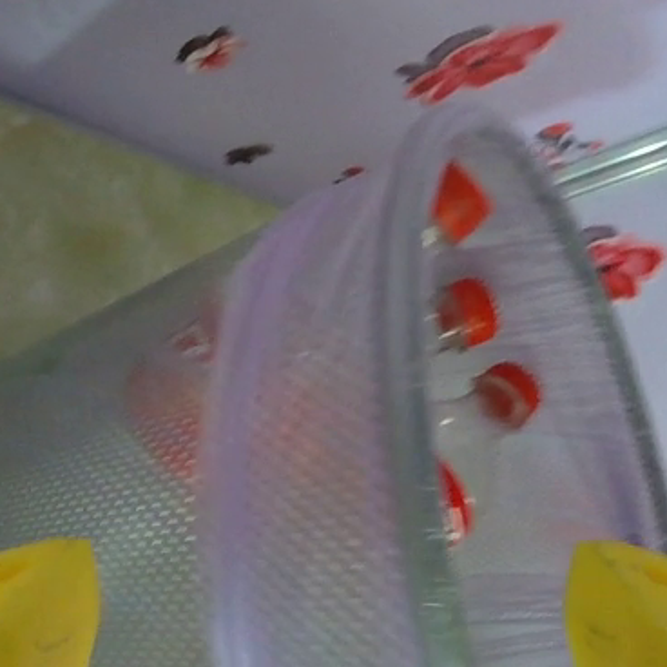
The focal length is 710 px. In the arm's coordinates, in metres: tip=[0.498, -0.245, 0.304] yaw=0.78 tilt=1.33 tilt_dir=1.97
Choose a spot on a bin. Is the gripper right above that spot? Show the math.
Bin: at (341, 472)
Spot straight below the gripper: left of the picture
Error right in the picture: about 0.029 m
Error up in the picture: about 0.022 m
Picture right, in the arm's axes = (cos(yaw), sin(yaw)) = (cos(0.78), sin(0.78)) = (0.711, 0.703)
Picture up, in the arm's axes = (-sin(yaw), cos(yaw)) = (-0.703, 0.711)
Move = error right * picture right + error up * picture up = 0.029 * (0.711, 0.703) + 0.022 * (-0.703, 0.711) = (0.005, 0.036) m
New position = tip + move = (0.498, -0.245) + (0.005, 0.036) = (0.503, -0.209) m
Length of the move = sqrt(0.005^2 + 0.036^2) = 0.036 m
Lined up (within 0.02 m)? 0.036 >= 0.02, so no
